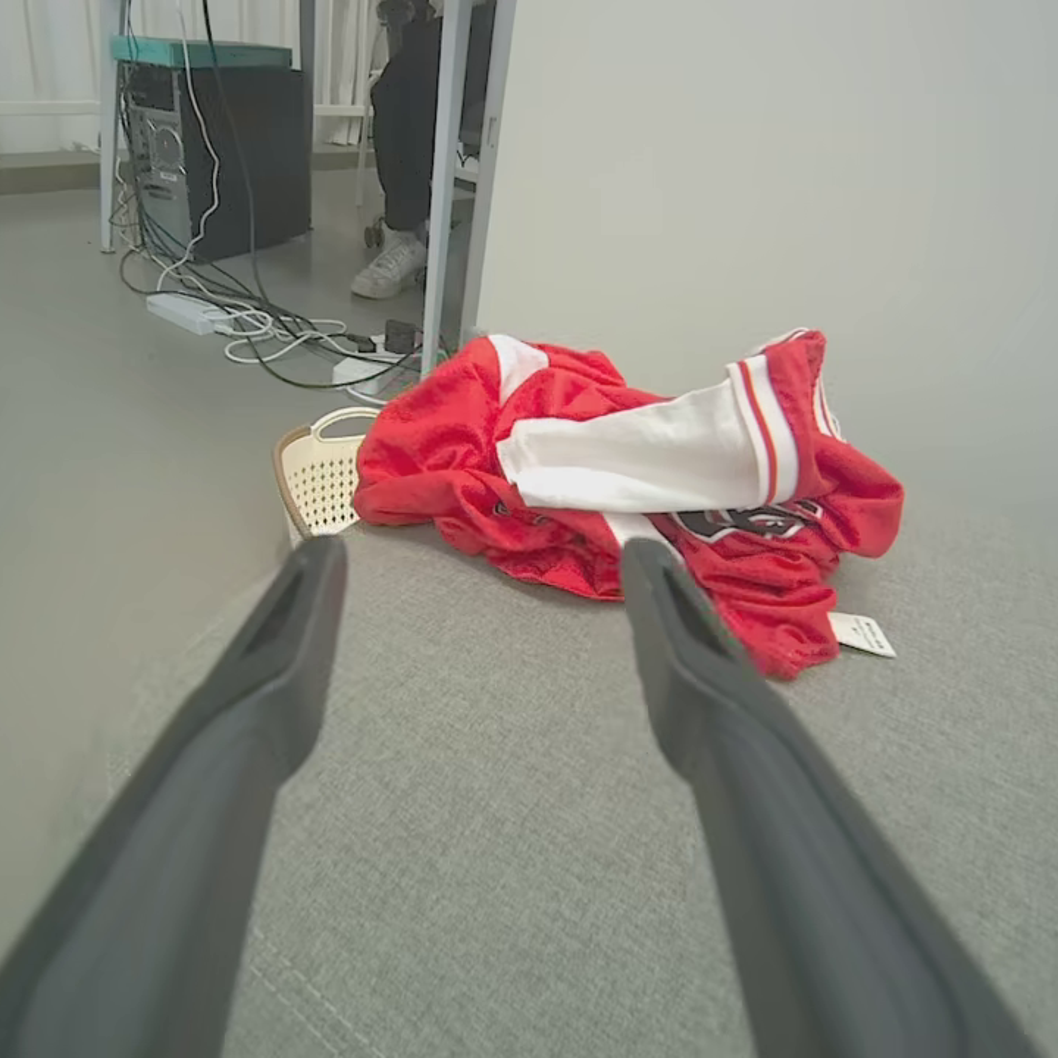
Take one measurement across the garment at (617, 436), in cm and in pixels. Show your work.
Physical size: about 24.1 cm
Edge pixels: (438, 369), (891, 540)
Size in pixels = sqrt((891 - 438)^2 + (540 - 369)^2) = 484 px
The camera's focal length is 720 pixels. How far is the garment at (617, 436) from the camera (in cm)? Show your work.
Depth = focal length * physical size / size in pixels = 720 * 24.1 / 484 = 35.9 cm
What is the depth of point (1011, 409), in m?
0.703
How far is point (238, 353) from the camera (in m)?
1.565
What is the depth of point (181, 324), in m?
1.665
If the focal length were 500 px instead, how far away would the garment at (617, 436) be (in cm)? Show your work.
Depth = focal length * physical size / size in pixels = 500 * 24.1 / 484 = 24.9 cm
